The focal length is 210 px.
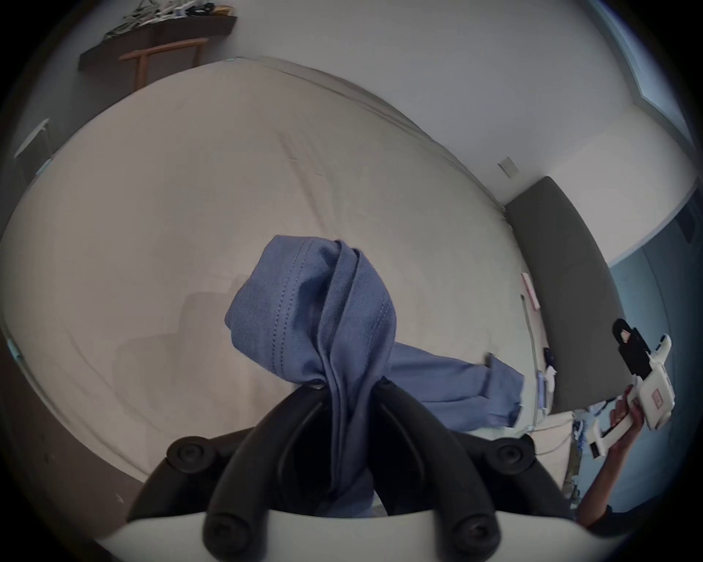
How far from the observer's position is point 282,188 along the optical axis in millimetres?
291

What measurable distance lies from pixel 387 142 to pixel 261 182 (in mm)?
514

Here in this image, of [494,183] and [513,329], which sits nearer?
[513,329]

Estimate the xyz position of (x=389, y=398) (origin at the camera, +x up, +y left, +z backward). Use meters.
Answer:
(-0.049, -0.016, -0.077)

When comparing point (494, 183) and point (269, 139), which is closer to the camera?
point (269, 139)

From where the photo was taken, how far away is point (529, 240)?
1.035 m

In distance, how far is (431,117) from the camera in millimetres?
915

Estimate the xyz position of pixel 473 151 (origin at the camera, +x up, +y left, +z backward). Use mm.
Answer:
(858, -798, -1039)

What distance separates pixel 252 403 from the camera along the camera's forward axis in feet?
0.547

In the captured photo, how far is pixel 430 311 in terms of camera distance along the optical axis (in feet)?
1.138

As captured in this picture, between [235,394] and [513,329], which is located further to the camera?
[513,329]

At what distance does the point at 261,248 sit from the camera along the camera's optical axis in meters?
0.238

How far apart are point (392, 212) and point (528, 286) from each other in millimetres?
986

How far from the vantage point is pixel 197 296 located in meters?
0.179

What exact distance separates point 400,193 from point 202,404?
52.7 centimetres

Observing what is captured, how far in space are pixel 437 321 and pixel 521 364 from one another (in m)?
0.477

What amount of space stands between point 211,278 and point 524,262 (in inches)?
58.91

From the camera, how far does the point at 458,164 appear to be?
104.9 centimetres

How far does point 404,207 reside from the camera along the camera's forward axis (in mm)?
443

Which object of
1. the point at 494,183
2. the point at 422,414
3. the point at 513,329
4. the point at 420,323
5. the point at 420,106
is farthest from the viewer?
the point at 494,183

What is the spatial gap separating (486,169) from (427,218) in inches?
46.18

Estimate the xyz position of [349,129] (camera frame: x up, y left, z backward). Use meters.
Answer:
(0.445, 0.008, -0.501)

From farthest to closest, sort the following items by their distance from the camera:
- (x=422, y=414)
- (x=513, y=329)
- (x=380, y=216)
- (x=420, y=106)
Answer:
(x=420, y=106) > (x=513, y=329) > (x=380, y=216) > (x=422, y=414)
